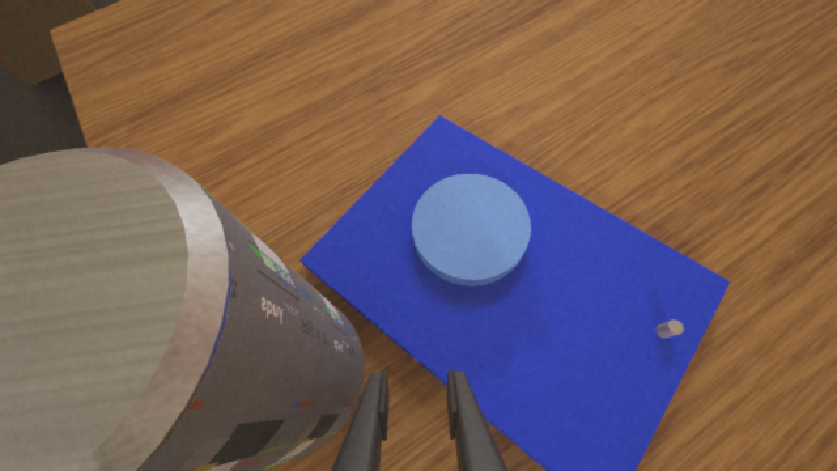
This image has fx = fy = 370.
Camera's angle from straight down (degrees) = 25
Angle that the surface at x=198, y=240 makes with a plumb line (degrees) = 45
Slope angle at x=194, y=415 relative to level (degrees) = 90
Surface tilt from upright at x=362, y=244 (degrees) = 90
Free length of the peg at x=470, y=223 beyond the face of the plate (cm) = 1
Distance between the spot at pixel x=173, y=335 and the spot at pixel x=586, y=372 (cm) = 14
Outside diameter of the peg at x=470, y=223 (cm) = 5
